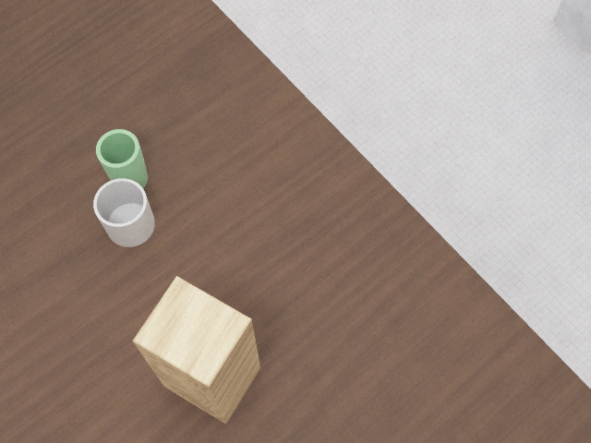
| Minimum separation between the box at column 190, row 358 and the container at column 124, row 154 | 12.5 cm |
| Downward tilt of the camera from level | 67° |
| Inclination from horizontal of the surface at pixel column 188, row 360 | 0° |
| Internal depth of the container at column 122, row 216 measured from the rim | 3.9 cm |
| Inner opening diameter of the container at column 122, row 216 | 3.5 cm |
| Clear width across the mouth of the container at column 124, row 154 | 2.6 cm |
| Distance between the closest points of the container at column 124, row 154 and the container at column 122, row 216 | 0.4 cm |
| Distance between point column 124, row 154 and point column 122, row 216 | 4.9 cm |
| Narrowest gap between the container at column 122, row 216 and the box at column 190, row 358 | 8.5 cm |
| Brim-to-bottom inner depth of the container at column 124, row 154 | 4.9 cm |
